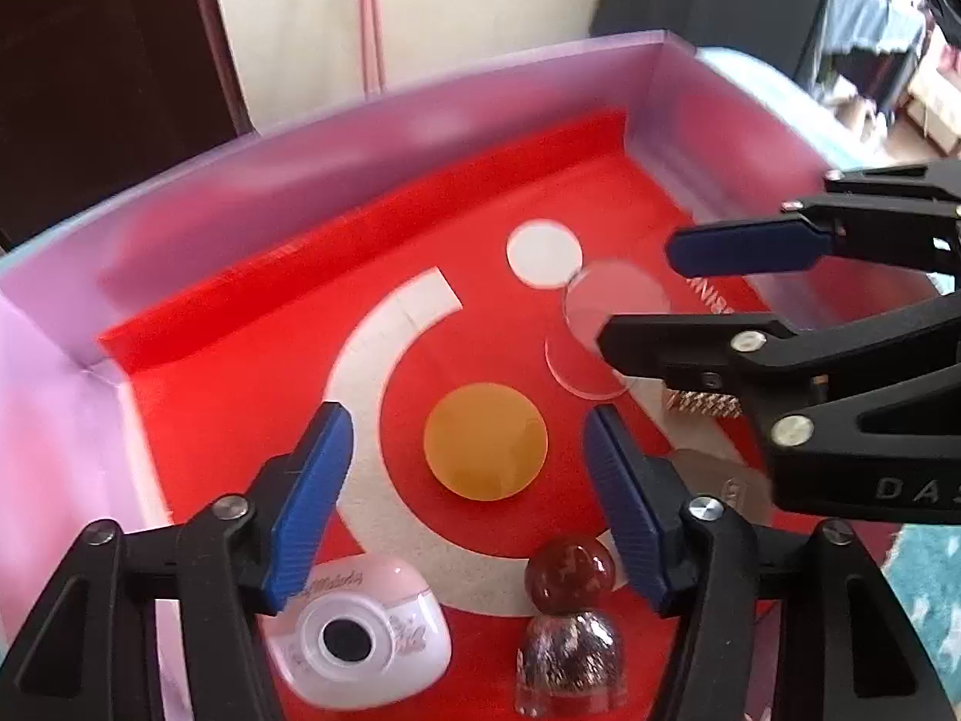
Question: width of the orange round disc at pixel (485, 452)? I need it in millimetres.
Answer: 37 millimetres.

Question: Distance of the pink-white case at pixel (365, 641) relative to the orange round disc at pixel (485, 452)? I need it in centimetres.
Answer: 6.5 centimetres.

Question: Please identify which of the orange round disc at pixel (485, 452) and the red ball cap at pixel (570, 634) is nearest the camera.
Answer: The red ball cap.

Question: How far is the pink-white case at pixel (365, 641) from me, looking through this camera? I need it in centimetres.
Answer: 9.4 centimetres.

